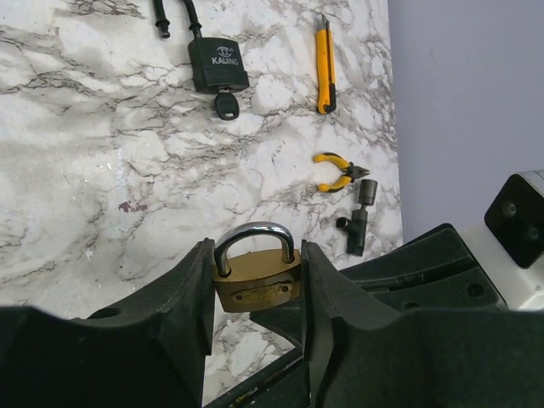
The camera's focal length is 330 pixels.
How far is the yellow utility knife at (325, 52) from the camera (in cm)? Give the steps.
Real size ~ 14.6 cm
Endpoints: (325, 18), (326, 113)
Size in pixels = sqrt((326 - 325)**2 + (113 - 18)**2) = 95 px
Depth = focal length * real size / size in pixels = 330 * 14.6 / 95 = 50.7 cm
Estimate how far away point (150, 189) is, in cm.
29.7
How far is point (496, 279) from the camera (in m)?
0.18
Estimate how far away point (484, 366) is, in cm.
3.0
